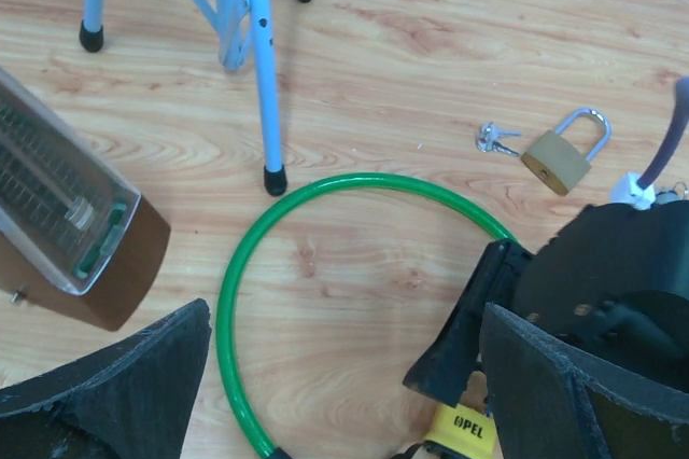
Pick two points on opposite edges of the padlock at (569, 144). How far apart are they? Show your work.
Real size ≈ 5.1 cm
Edge pixels: (554, 130), (591, 166)
Size in the image = √((591 − 554)² + (166 − 130)²) = 52 px
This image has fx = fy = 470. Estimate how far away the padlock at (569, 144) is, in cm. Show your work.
Distance from the camera = focal length × real size ÷ size in the image = 470 × 5.1 ÷ 52 = 46.1 cm
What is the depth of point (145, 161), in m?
0.389
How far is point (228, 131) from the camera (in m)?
0.412
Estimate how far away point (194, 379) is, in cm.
13.3
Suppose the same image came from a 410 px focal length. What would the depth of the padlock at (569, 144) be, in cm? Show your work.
Distance from the camera = focal length × real size ÷ size in the image = 410 × 5.1 ÷ 52 = 40.2 cm
